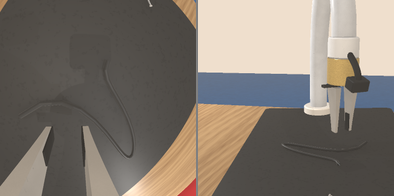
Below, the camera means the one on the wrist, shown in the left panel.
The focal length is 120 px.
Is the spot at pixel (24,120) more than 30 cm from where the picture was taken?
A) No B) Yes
A)

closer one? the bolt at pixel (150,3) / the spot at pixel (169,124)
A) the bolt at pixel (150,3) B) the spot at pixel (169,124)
A)

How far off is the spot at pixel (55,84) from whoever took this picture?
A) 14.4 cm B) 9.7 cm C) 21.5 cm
A)

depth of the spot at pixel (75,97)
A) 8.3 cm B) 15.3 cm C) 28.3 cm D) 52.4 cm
B)

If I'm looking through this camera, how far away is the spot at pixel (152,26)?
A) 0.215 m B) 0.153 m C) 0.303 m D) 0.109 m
B)

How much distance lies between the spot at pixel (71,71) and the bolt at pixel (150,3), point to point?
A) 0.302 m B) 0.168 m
B)

